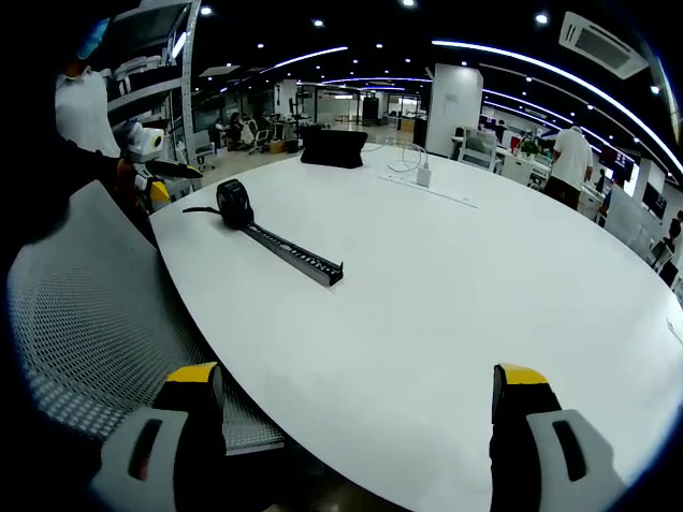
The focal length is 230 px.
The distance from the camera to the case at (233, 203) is 0.372 m.
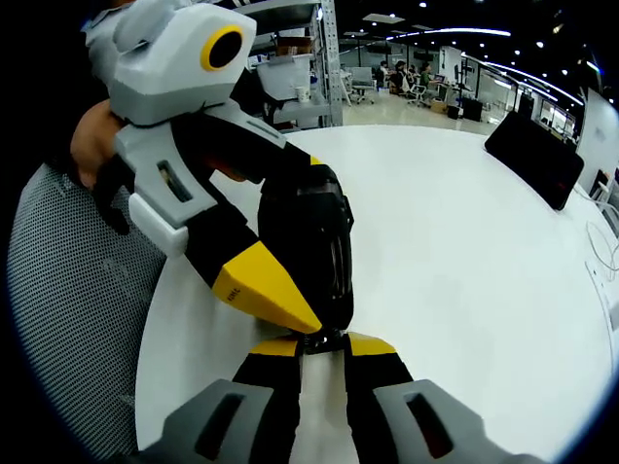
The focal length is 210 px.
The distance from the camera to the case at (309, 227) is 0.086 m.
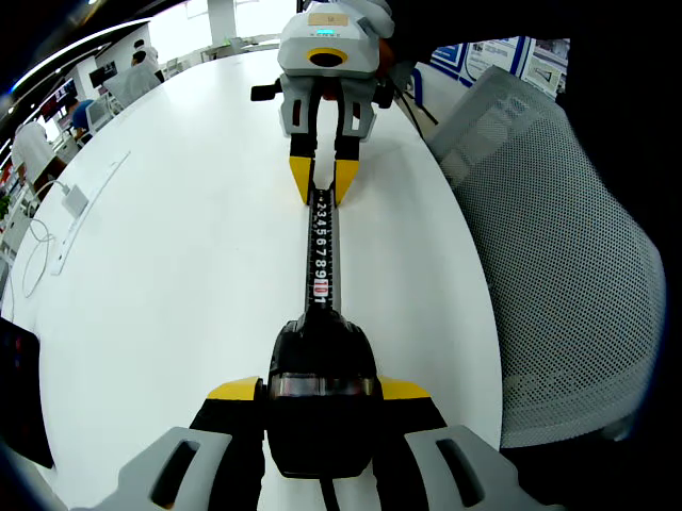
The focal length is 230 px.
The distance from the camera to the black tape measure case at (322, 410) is 0.067 m.
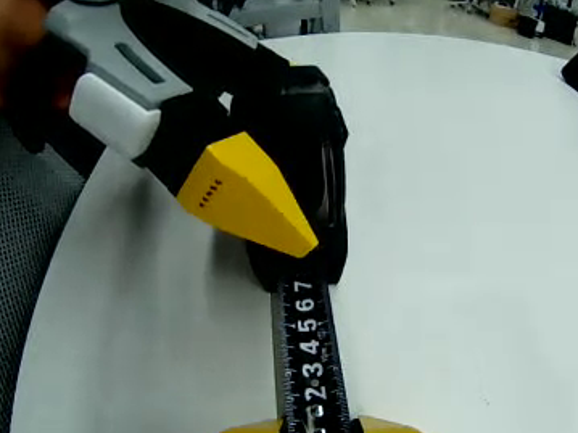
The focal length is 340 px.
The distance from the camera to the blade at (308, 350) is 0.124 m.
